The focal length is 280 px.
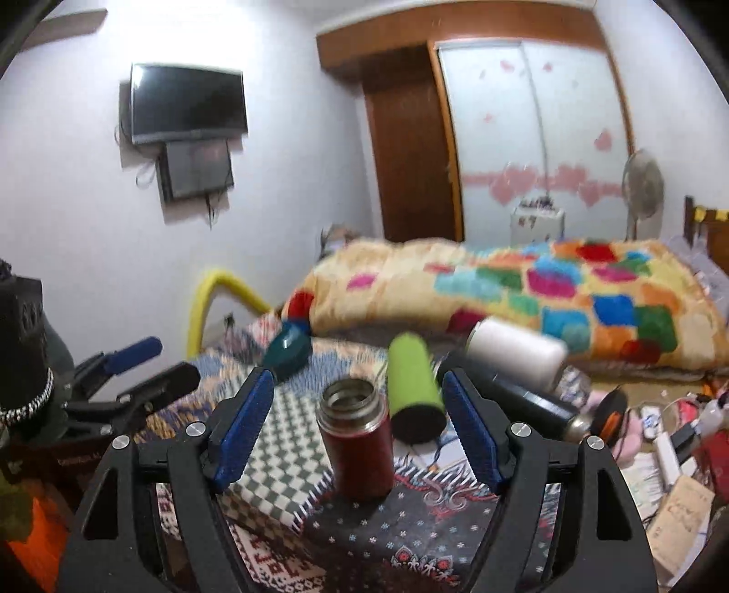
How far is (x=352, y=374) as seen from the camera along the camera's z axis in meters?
0.453

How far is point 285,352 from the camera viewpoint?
0.450 metres

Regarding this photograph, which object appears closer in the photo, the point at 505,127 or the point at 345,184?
the point at 505,127

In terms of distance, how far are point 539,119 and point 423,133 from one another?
1247 millimetres

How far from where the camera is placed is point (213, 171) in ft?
3.894

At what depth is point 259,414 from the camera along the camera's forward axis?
3.64 inches

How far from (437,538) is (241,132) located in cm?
176.6

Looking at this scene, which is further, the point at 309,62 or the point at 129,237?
the point at 309,62

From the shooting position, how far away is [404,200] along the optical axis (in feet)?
9.244

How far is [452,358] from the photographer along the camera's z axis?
0.346 metres

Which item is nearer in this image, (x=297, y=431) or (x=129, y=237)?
(x=297, y=431)

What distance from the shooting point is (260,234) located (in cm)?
163.8

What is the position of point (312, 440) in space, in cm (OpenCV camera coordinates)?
(-5.6, 17.4, 32.3)

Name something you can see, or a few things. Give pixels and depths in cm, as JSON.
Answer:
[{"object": "lime green cylindrical cup", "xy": [414, 392], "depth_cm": 29.6}, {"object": "white cylindrical bottle", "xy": [517, 353], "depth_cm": 31.1}, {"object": "black bottle", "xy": [533, 402], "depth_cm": 24.2}]

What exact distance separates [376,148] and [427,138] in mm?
572

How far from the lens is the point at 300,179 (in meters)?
1.918

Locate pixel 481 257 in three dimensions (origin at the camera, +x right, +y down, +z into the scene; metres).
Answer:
(0.493, -0.177, 1.030)

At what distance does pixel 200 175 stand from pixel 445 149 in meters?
2.236
